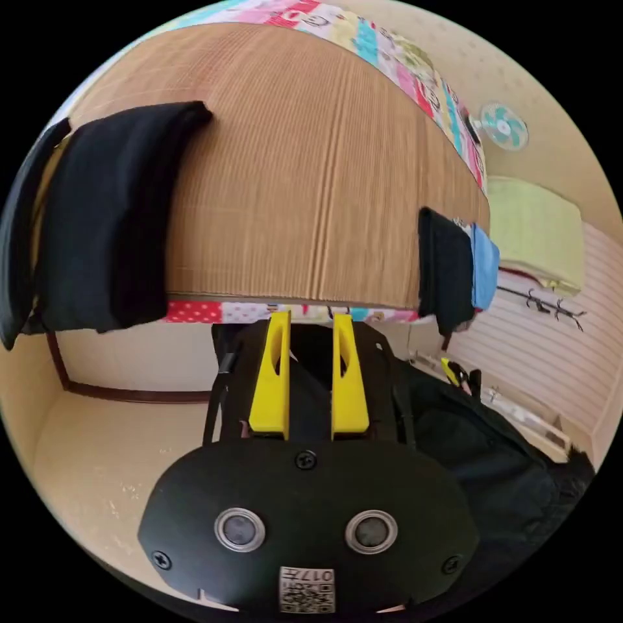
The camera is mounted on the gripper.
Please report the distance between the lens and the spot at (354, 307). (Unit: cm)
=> 34.8 cm
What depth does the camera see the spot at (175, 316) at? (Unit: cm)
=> 23.9 cm
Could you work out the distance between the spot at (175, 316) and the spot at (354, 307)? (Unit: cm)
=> 31.7 cm
